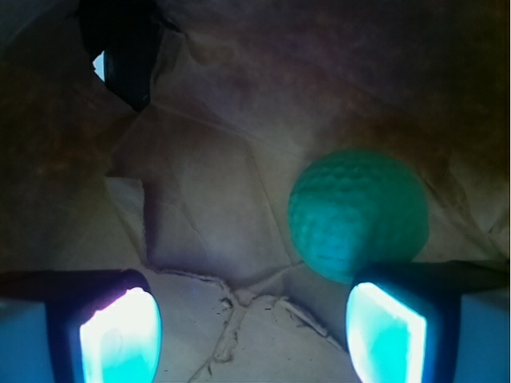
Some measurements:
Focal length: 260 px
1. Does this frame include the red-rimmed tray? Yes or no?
No.
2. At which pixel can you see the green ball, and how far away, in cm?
(358, 214), 6.5 cm
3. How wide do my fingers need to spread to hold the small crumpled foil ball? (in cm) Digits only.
No small crumpled foil ball in this image.
